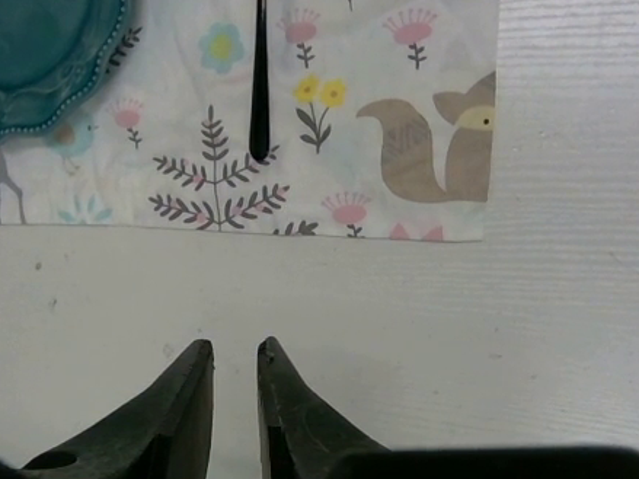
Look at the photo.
my fingertips and the dark utensil at <259, 133>, less than 0.1 metres apart? (yes/no) No
The gripper tips — how far from the cloth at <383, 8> in meters? Approx. 0.211 metres
